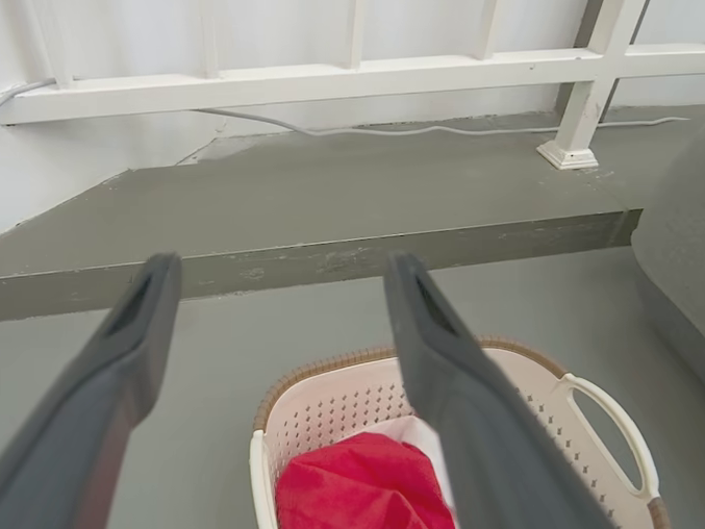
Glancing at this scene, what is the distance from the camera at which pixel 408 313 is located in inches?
3.73

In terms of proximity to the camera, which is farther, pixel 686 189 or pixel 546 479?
pixel 686 189

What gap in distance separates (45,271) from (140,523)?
338 millimetres

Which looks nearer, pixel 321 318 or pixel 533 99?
pixel 321 318

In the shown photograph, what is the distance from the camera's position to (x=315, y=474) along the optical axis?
1.492ft

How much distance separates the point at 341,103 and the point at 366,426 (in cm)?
64.9

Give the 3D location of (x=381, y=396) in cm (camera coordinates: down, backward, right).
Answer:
(12.4, -49.7, 2.6)

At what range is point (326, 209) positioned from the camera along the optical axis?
767mm

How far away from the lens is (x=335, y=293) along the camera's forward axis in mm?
733

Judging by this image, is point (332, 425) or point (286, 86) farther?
point (286, 86)

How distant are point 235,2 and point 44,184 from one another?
1.431ft

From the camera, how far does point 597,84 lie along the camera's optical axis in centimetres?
83.2

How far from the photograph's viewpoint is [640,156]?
96.2cm

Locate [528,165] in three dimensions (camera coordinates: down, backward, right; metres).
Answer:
(-0.170, -0.913, 0.293)

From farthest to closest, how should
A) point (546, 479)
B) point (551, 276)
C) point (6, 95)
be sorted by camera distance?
point (551, 276) > point (6, 95) > point (546, 479)

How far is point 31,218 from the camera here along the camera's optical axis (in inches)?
27.03

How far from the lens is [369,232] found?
0.73 meters

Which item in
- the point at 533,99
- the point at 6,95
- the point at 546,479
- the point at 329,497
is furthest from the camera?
the point at 533,99

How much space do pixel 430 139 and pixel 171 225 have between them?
20.14 inches

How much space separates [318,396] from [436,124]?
0.70m

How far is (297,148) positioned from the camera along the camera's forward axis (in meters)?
0.91

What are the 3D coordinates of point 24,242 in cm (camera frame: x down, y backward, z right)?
(-3.0, -64.8, -45.8)

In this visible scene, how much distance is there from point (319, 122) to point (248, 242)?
1.246 feet
